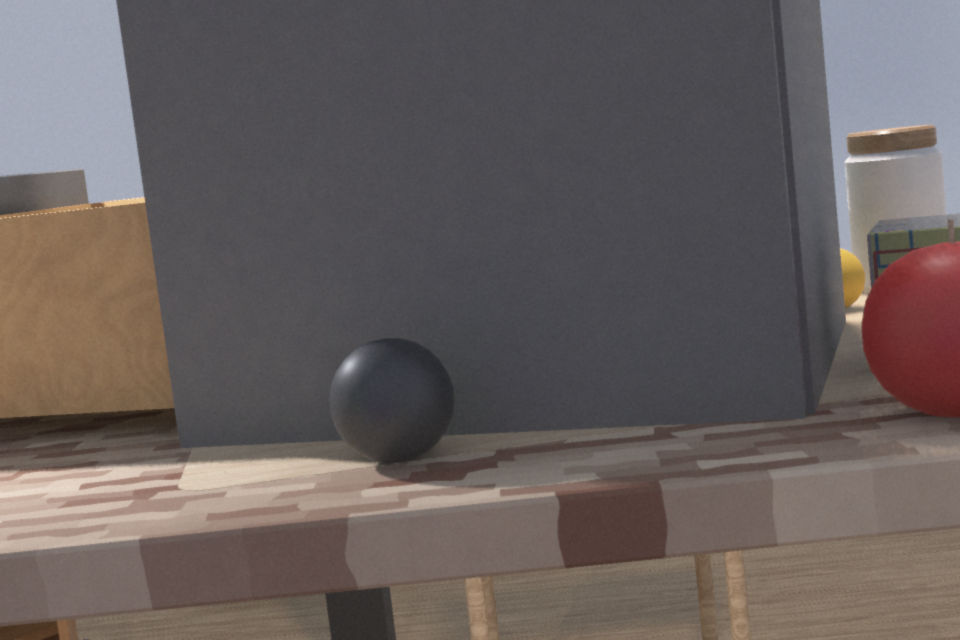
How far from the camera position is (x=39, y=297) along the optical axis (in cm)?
77.5

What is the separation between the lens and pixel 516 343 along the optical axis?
2.193 ft

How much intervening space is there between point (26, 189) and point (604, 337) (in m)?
0.49

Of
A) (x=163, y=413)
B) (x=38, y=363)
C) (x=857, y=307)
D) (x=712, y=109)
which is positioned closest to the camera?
(x=712, y=109)

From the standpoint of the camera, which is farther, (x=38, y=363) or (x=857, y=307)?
(x=857, y=307)

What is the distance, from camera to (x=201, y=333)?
71.8cm

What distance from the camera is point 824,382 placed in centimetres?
70.2

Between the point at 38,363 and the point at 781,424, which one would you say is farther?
the point at 38,363

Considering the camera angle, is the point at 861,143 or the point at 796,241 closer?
the point at 796,241

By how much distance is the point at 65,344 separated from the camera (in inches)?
30.52

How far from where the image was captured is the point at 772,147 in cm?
61.9

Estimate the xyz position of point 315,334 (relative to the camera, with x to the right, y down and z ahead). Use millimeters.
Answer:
(-82, 7, 699)

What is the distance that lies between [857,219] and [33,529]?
639 millimetres

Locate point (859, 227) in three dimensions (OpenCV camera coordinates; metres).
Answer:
(0.272, -0.066, 1.005)

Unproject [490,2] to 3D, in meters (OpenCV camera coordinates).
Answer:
(0.005, -0.147, 0.647)

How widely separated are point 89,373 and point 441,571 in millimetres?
307

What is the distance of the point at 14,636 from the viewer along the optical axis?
244.6 cm

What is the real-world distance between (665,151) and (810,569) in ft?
8.84

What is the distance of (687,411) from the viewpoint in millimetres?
649

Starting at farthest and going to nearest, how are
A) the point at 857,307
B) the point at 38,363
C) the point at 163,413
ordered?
the point at 857,307 → the point at 163,413 → the point at 38,363

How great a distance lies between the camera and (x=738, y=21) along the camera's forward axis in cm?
61.5

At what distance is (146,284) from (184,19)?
14.7cm

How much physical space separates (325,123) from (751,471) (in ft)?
0.89
